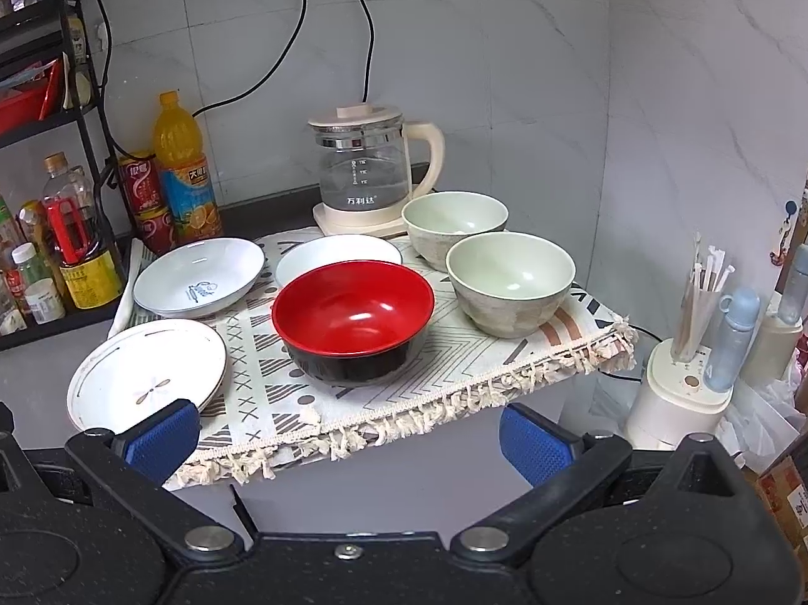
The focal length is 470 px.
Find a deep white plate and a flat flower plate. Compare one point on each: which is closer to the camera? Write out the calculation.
Deep white plate: at (198, 277), depth ≈ 71.0 cm
Flat flower plate: at (148, 375), depth ≈ 52.2 cm
Comparison: 52.2 < 71.0
Closer to the camera: flat flower plate
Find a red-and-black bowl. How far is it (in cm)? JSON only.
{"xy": [352, 315], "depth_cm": 54.7}
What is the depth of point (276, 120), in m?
0.804
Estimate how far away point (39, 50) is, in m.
0.571
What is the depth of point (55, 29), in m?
0.563
